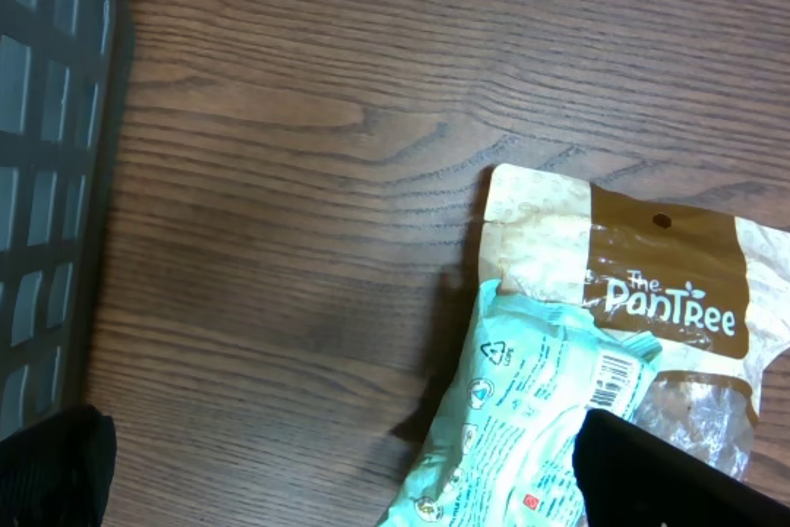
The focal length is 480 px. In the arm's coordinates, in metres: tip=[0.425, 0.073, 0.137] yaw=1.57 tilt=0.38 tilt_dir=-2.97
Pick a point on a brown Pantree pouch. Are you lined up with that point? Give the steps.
Brown Pantree pouch: at (678, 271)
Where the gripper would land: (351, 308)
Gap right in the picture ≈ 0.136 m
Gap up in the picture ≈ 0.023 m
Picture right, in the arm's axes = (cos(yaw), sin(yaw)) = (cos(1.57), sin(1.57)) = (0.001, 1.000)
Picture up, in the arm's axes = (-sin(yaw), cos(yaw)) = (-1.000, 0.001)
Move = gap right × picture right + gap up × picture up = 0.136 × (0.001, 1.000) + 0.023 × (-1.000, 0.001) = (-0.023, 0.136) m
New position = tip + move = (0.425, 0.073) + (-0.023, 0.136) = (0.402, 0.209) m
Length of the move = √((-0.023)² + 0.136²) = 0.138 m
Lined up (within 0.02 m)? 0.138 ≥ 0.02, so no
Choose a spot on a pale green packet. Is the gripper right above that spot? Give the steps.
Pale green packet: at (544, 368)
Where the gripper would land: (351, 308)
Gap right in the picture ≈ 0.076 m
Gap up in the picture ≈ -0.013 m
Picture right, in the arm's axes = (cos(yaw), sin(yaw)) = (cos(1.57), sin(1.57)) = (0.001, 1.000)
Picture up, in the arm's axes = (-sin(yaw), cos(yaw)) = (-1.000, 0.001)
Move = gap right × picture right + gap up × picture up = 0.076 × (0.001, 1.000) + (-0.013) × (-1.000, 0.001) = (0.013, 0.076) m
New position = tip + move = (0.425, 0.073) + (0.013, 0.076) = (0.438, 0.149) m
Length of the move = √(0.013² + 0.076²) = 0.077 m
Lined up (within 0.02 m)? 0.077 ≥ 0.02, so no
